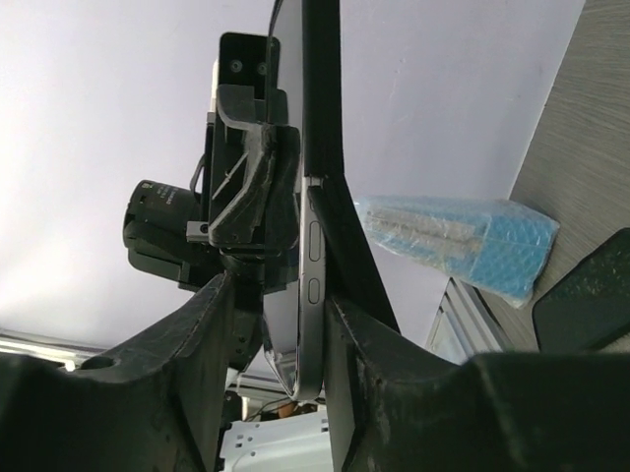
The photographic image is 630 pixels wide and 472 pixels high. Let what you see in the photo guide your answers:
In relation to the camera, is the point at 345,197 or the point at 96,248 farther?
the point at 96,248

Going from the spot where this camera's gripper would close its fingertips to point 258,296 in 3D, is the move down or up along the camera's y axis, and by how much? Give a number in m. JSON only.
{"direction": "down", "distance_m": 0.030}

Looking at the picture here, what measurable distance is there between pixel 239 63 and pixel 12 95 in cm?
53.4

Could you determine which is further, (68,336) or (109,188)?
(68,336)

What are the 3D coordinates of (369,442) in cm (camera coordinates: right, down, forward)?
(0.9, 3.3, 6.9)

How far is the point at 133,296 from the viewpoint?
2.488ft

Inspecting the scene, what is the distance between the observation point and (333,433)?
0.108 meters

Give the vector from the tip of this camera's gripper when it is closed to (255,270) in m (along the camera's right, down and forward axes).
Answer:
(-0.030, 0.008, 0.164)

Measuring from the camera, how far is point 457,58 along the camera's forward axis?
584 mm

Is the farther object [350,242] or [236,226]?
[236,226]

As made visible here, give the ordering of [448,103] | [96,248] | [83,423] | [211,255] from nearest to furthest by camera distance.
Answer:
[83,423] < [211,255] < [448,103] < [96,248]

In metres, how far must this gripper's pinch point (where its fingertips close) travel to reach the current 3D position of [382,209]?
0.368

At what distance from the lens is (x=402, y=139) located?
632 millimetres

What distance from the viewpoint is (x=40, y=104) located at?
0.611 m

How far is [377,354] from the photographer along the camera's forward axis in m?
0.081

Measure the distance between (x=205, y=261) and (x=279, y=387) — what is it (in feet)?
1.804

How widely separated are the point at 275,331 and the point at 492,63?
0.553 m

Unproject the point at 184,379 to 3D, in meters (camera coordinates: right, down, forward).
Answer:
(-0.024, 0.026, 0.077)

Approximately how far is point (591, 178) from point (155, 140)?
560 mm

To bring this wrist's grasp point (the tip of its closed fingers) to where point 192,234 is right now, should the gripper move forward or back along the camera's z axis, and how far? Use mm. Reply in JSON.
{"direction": "forward", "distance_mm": 76}

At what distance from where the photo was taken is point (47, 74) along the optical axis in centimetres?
59.2

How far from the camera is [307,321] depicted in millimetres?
129

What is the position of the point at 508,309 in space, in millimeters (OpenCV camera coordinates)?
(238, 91, 545)

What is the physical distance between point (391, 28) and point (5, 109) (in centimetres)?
58.2

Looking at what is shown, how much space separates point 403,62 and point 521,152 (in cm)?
19.9

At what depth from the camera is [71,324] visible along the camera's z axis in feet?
2.582

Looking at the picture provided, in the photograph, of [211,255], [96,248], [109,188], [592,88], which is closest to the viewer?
[211,255]
